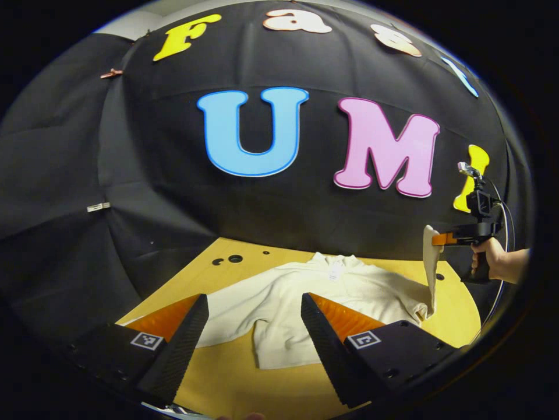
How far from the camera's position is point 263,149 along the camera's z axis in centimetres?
50.1

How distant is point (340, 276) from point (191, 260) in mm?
633

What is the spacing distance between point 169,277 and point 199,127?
73.6 centimetres

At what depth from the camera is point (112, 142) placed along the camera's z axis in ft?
1.53

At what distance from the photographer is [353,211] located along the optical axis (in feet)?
1.84

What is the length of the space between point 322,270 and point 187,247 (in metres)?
0.57

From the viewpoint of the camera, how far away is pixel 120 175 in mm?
529

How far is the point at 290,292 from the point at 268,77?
0.69 meters

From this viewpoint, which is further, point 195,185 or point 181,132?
point 195,185

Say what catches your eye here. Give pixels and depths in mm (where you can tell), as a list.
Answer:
- sleeve (430,275)
- cream long-sleeved garment (289,304): 421 mm
- yellow wooden table (231,373)

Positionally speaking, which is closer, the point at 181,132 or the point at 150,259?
the point at 181,132

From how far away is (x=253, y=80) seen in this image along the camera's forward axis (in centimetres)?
41.7

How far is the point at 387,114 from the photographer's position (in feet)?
1.31

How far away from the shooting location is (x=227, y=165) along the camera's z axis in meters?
0.53

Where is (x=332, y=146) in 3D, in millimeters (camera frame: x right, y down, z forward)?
(151, -198, 473)

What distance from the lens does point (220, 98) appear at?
0.45 m

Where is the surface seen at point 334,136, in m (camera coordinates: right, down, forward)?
(0.156, -0.225, 0.460)
